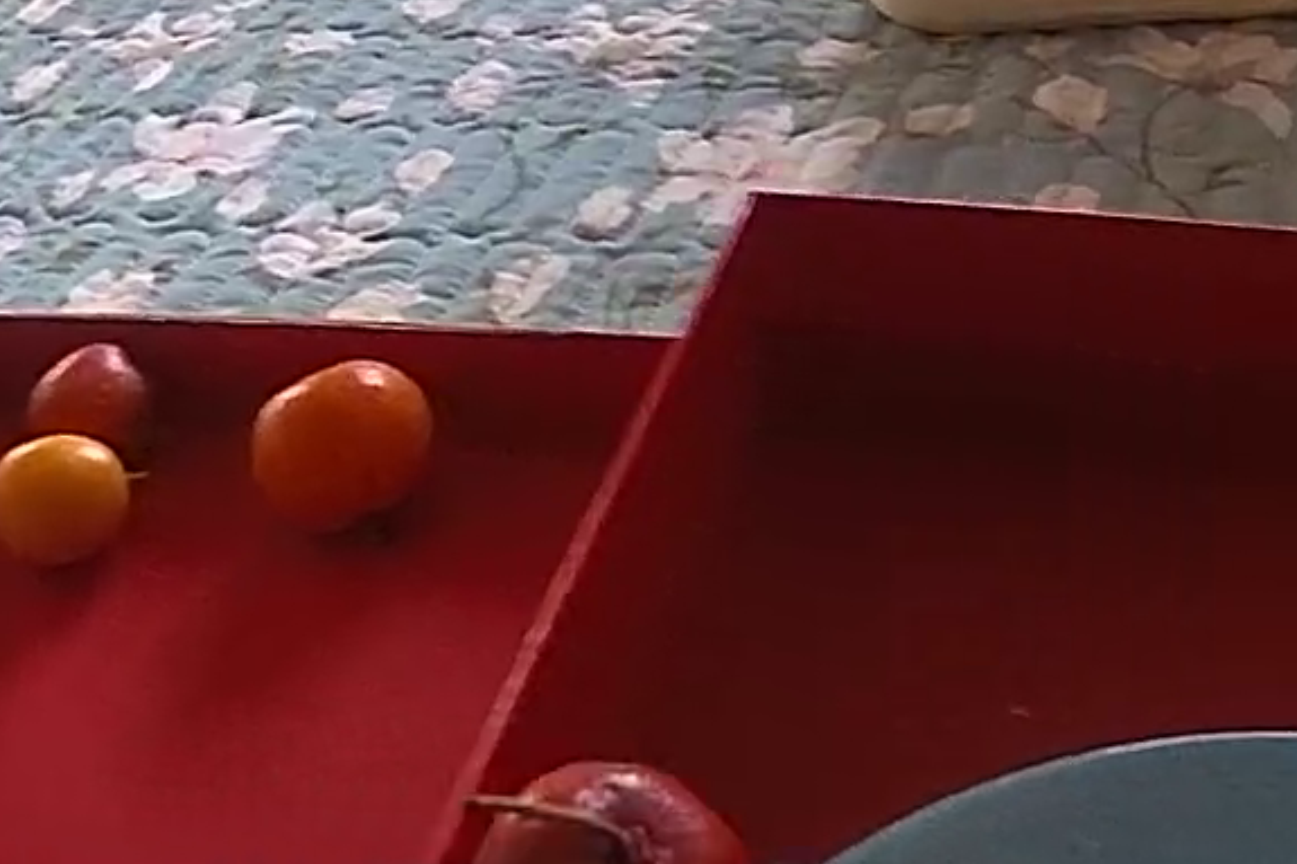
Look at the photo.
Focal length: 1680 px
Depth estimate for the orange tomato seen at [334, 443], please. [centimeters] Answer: 36.6 cm, roughly.
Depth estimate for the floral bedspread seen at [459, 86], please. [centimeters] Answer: 56.4 cm, roughly.
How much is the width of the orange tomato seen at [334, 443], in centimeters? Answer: I'd put it at 4.2 cm.
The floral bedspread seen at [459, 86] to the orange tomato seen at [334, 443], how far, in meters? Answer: Roughly 0.238 m.
